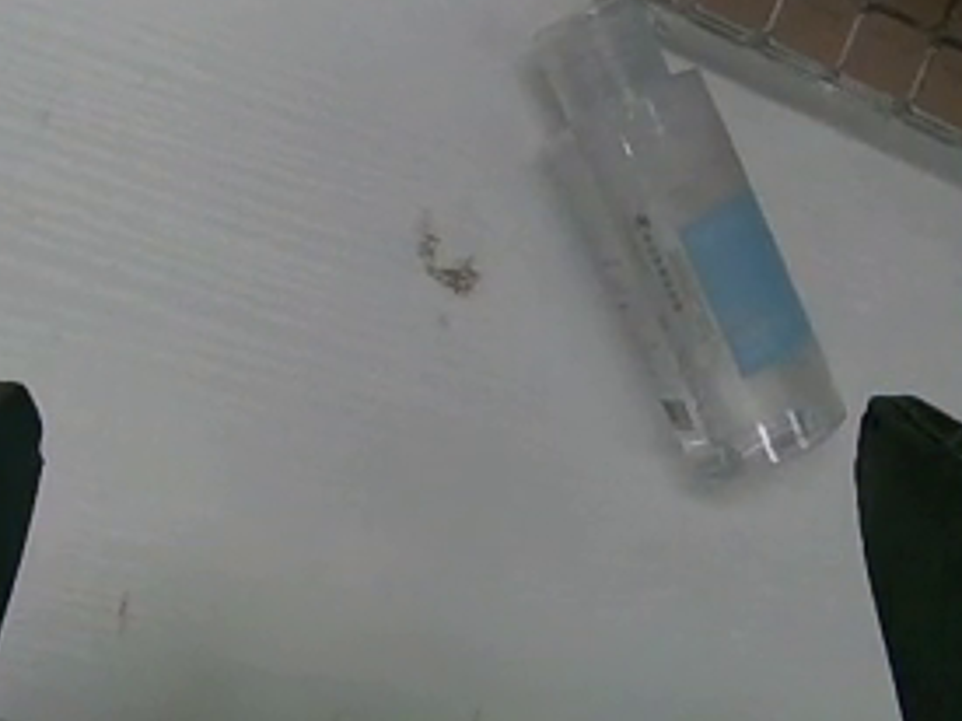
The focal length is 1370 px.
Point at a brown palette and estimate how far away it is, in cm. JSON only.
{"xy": [897, 26], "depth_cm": 34.5}
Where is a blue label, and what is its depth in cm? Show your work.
Position in the image: (732, 246)
Endpoints: (715, 210), (780, 361)
Span in the image = √((780 − 715)² + (361 − 210)²) = 164 px
Actual span ≈ 3.8 cm
Depth = focal length × actual span ÷ span in the image = 1370 × 3.8 ÷ 164 = 31.7 cm
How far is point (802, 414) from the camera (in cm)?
32.2
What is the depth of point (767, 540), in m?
0.360
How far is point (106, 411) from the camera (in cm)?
33.6
